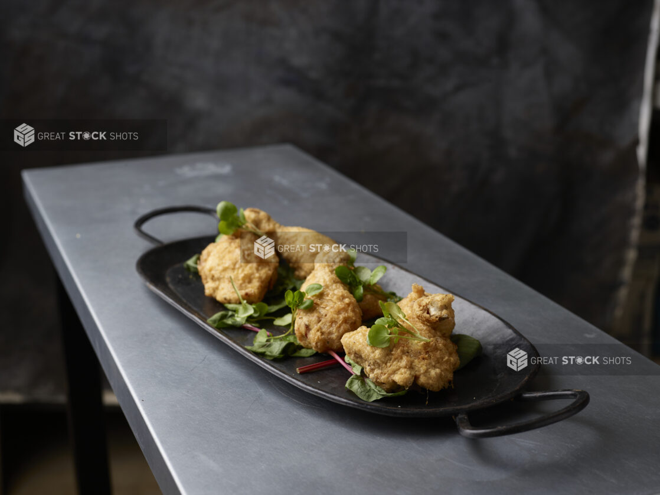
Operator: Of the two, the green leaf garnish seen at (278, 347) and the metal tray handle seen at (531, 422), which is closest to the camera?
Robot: The metal tray handle.
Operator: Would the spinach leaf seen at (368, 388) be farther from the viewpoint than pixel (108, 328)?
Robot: No.
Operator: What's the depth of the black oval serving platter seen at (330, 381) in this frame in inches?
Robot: 35.4 inches.
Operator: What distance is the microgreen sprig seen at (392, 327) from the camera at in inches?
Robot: 35.0 inches.
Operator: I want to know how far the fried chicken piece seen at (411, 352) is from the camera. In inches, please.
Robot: 34.6 inches.
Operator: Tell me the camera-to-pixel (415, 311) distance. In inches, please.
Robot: 35.4 inches.
